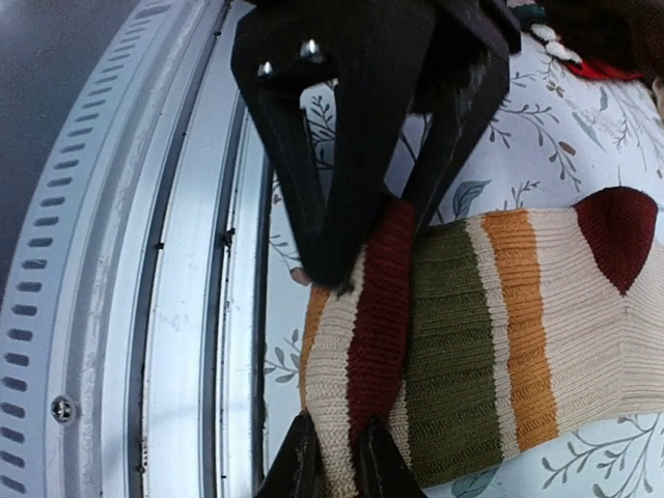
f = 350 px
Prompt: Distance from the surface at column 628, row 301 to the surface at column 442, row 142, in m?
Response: I get 0.102 m.

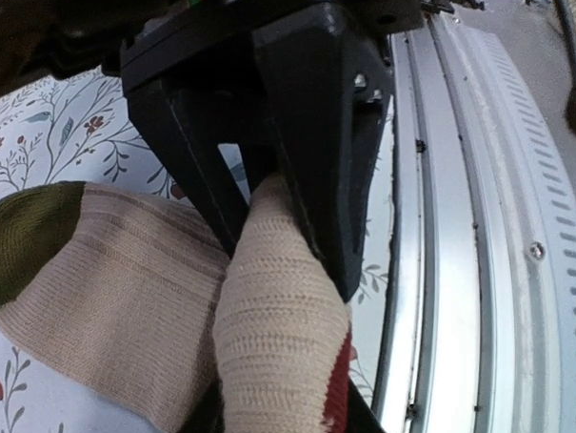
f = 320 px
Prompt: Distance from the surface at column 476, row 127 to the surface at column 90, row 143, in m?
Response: I get 0.243 m.

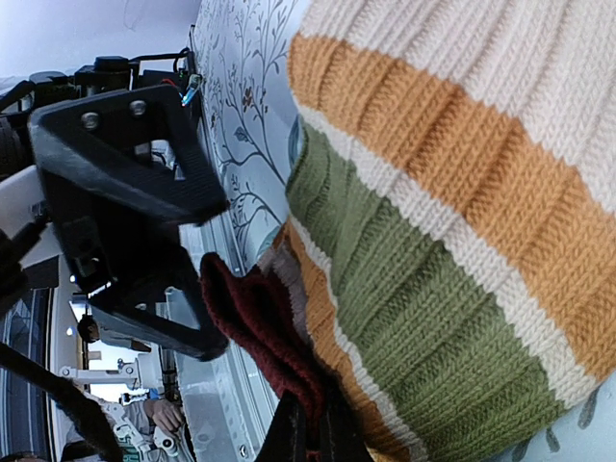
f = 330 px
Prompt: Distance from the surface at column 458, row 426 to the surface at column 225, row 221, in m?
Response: I get 0.190 m.

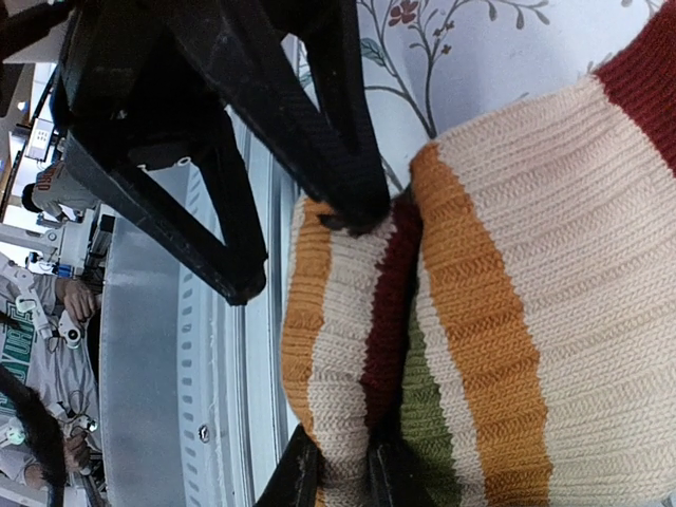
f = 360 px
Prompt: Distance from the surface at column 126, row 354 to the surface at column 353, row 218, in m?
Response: I get 0.367 m.

